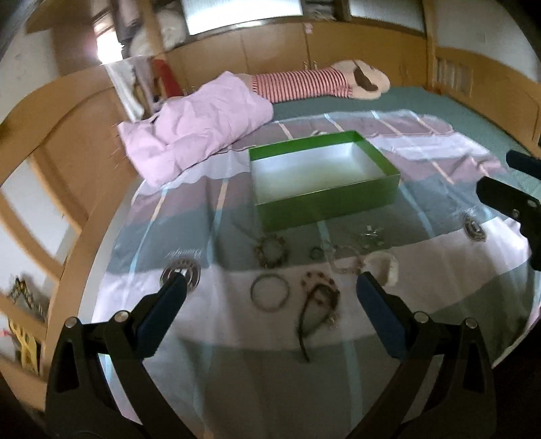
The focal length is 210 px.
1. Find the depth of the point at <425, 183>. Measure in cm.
38.5 cm
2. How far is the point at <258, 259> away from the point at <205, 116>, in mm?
515 mm
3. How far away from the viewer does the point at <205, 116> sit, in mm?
607 mm
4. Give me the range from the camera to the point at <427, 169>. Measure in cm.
41.9 cm
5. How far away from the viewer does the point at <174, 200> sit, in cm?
50.6 cm
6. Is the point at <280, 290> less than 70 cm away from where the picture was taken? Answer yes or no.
Yes
